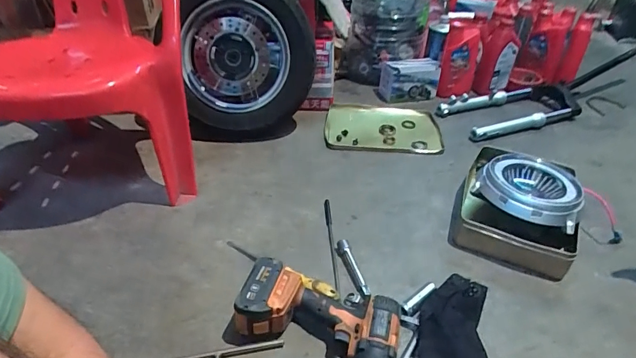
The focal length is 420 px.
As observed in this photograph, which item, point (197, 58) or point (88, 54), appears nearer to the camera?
point (88, 54)

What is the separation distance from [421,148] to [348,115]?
0.747 ft

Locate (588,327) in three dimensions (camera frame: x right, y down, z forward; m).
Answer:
(0.444, 0.244, 0.684)

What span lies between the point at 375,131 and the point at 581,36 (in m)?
0.892

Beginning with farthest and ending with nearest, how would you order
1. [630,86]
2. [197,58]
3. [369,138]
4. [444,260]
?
[630,86] → [369,138] → [197,58] → [444,260]

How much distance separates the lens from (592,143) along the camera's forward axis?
1169 mm

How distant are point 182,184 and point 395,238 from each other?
0.452 meters

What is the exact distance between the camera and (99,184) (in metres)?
0.959

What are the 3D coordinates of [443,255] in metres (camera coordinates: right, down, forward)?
(0.240, 0.147, 0.798)

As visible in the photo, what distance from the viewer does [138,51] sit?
853 millimetres

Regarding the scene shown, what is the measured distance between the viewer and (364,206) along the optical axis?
0.900 metres

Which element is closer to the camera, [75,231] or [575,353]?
[575,353]

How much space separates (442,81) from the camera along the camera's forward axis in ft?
4.437

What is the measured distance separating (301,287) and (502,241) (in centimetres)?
38.5

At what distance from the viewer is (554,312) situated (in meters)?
0.706

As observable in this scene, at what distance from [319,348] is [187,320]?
0.217 m

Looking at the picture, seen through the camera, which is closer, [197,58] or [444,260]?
[444,260]

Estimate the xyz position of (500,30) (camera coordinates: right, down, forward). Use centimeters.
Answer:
(60.4, -49.2, 138.0)

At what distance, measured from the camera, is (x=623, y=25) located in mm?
2261

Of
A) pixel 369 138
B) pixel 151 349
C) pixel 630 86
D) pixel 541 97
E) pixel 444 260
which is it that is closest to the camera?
pixel 151 349

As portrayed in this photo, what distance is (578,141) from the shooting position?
117.8 cm

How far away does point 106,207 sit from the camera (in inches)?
35.47

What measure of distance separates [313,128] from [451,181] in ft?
1.297
